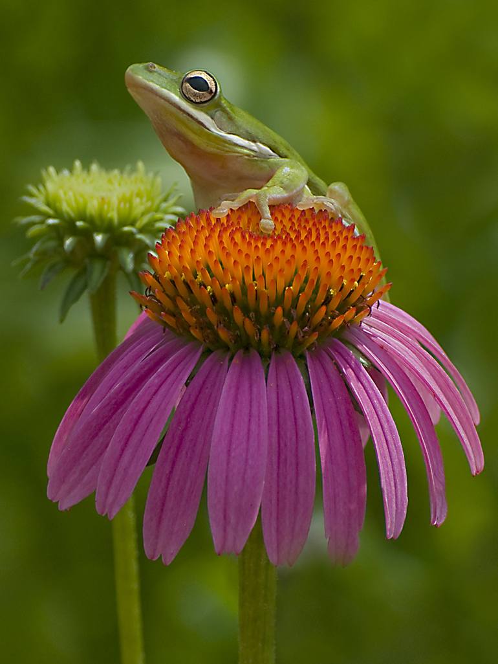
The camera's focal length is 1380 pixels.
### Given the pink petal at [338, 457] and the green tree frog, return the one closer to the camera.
The pink petal.

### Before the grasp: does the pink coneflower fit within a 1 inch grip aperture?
No.

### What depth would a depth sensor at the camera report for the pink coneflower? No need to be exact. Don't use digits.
Seven inches.

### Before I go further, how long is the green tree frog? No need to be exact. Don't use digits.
Two inches.

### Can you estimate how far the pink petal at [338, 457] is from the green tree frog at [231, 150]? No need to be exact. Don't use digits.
Two inches.

